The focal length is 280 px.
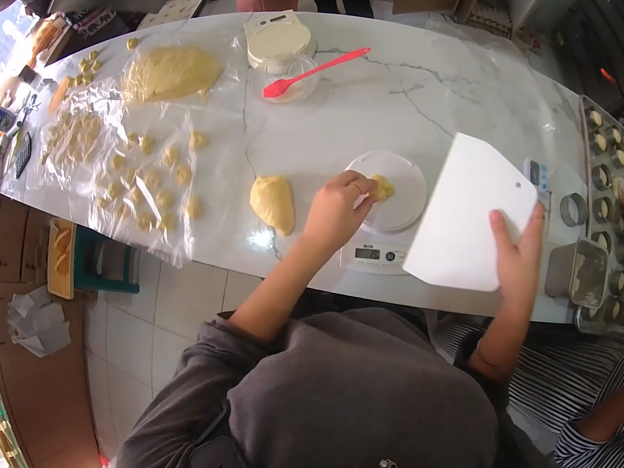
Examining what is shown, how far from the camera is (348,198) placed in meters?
0.334

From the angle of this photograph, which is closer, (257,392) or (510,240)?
(257,392)

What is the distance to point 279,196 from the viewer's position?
43.0 centimetres

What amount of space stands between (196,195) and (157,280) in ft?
3.448

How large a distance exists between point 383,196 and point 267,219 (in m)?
0.180

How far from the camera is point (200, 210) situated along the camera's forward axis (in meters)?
0.458

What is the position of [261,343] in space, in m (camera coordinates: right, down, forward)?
(-0.060, 0.126, 0.307)

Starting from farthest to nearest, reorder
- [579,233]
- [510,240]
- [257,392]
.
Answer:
[579,233] > [510,240] > [257,392]

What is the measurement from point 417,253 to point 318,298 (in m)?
0.178

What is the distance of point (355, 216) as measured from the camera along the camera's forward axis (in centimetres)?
35.1

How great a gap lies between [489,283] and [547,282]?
26.4 cm

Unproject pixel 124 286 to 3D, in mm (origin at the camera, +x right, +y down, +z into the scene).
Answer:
(-987, 264, 1219)

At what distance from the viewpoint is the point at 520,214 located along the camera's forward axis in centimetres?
25.2

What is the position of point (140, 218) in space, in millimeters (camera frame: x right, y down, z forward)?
(-313, -28, 447)

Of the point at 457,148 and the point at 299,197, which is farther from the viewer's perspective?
the point at 299,197

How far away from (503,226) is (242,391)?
302mm

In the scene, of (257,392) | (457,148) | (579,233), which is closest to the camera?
(257,392)

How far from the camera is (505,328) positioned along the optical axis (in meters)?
0.247

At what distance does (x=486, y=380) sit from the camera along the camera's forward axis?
251 mm

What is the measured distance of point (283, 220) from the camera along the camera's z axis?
435mm

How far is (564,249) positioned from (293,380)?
0.482 metres

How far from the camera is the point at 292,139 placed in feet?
1.546

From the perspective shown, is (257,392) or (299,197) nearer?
(257,392)
